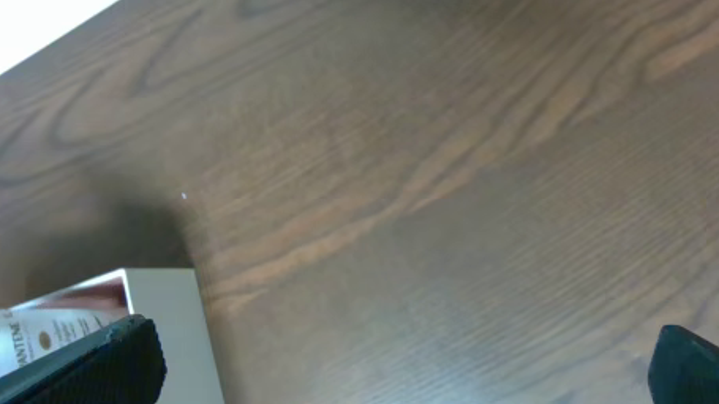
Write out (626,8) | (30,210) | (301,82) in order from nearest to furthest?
(626,8) → (301,82) → (30,210)

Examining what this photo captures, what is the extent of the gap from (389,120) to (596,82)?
17.7 cm

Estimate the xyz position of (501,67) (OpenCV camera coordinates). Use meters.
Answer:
(0.123, -0.117, 0.430)

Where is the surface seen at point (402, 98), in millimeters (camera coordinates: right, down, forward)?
(39, -92, 450)

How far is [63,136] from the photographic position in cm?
54.5

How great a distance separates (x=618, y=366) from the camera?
0.377m

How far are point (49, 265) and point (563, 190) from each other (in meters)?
0.489

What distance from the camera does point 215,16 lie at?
51.6cm

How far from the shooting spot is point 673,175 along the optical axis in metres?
0.381

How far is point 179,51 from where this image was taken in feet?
1.712

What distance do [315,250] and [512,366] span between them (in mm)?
189

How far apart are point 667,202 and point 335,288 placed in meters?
0.276

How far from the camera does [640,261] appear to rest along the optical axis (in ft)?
1.249

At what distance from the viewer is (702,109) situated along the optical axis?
0.381 m

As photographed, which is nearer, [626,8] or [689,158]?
[689,158]

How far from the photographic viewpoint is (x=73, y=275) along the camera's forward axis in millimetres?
519

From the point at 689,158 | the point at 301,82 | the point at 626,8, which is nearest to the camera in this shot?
the point at 689,158

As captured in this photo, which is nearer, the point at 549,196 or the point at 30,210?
the point at 549,196

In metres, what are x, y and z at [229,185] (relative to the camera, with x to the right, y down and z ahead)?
(-0.119, -0.016, 0.486)

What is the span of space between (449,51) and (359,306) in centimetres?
23.6

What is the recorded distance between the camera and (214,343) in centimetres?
46.9

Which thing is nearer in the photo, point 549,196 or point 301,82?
point 549,196

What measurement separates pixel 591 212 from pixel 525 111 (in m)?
0.099
